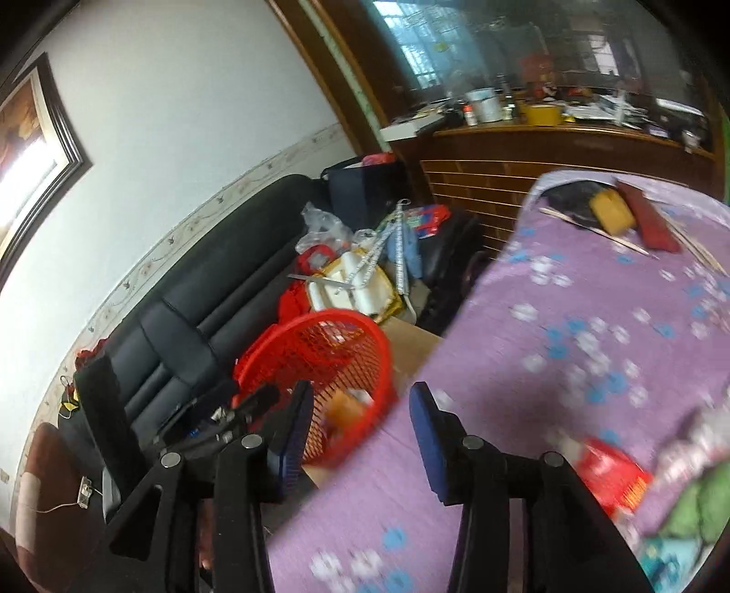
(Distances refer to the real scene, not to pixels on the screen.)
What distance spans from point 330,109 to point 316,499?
168.5cm

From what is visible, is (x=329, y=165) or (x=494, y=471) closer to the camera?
(x=494, y=471)

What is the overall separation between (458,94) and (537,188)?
688 mm

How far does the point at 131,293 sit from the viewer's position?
96.2 centimetres

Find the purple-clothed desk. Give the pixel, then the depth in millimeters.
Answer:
[593, 319], 220 millimeters

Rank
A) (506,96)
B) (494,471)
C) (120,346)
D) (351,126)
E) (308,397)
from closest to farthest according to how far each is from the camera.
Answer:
(494,471)
(308,397)
(506,96)
(120,346)
(351,126)

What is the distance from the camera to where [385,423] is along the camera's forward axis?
0.846ft

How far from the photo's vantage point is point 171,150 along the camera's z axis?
897 millimetres

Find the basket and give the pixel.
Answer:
(292, 347)

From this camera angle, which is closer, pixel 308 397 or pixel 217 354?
pixel 308 397

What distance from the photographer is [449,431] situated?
3.27 inches

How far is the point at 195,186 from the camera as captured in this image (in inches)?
40.38

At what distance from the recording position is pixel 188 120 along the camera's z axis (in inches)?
34.82

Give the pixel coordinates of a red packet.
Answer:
(612, 475)

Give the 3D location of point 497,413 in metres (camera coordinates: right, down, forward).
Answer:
(0.120, 0.086, 0.215)

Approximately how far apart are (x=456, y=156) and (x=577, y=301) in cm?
78.7

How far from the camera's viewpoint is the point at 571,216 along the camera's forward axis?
315mm

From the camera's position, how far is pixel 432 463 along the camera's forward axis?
0.077 metres

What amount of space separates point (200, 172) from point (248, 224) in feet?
1.300

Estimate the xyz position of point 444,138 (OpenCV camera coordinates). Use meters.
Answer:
(0.290, -0.609, 0.797)
